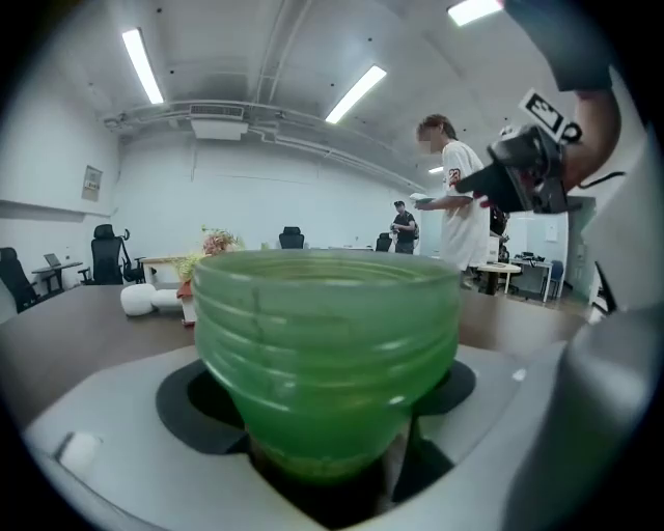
The actual distance between the spot at pixel (362, 190) and the spot at pixel (264, 203) is close to 260 centimeters.
The actual distance between the spot at pixel (260, 233) and the spot at pixel (344, 197) is close to 222 centimeters.
The actual distance between the spot at pixel (215, 199) and the spot at pixel (351, 214) is close to 311 centimeters.
As for the spot at pixel (264, 203) and the spot at pixel (344, 197), the farther away is the spot at pixel (344, 197).
Relative to the camera, the spot at pixel (351, 214) sits at a depth of 393 centimeters.
The camera is separated from the spot at pixel (215, 199) by 249 centimeters.
Taking the spot at pixel (317, 161) as the reference, the spot at pixel (362, 190) is farther away by 68 centimeters.
From the lens, the spot at pixel (260, 233) is about 301 centimeters away.
